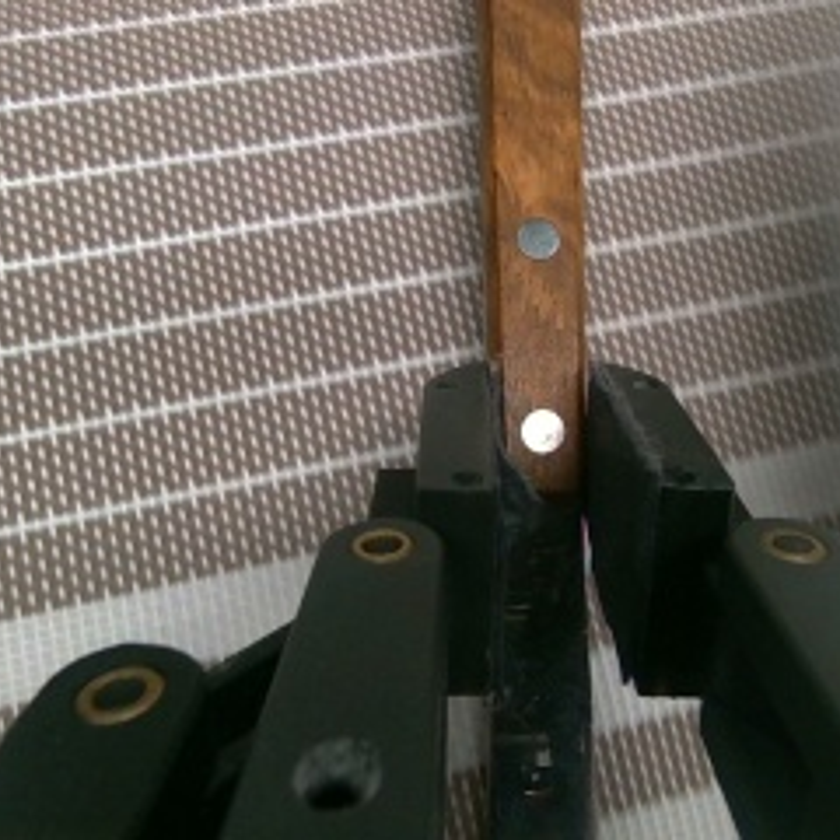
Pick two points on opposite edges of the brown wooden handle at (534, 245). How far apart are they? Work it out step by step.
Actual size ≈ 1.3 cm
Edge pixels: (484, 247), (582, 245)
Apparent size = √((582 − 484)² + (247 − 245)²) = 98 px
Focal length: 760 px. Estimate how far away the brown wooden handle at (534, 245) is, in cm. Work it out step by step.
Depth = focal length × actual size / apparent size = 760 × 1.3 / 98 = 10.1 cm
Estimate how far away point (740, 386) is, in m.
0.123
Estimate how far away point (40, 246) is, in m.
0.116
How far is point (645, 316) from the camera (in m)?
0.124
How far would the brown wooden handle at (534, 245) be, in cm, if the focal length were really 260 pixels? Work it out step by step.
Depth = focal length × actual size / apparent size = 260 × 1.3 / 98 = 3.4 cm
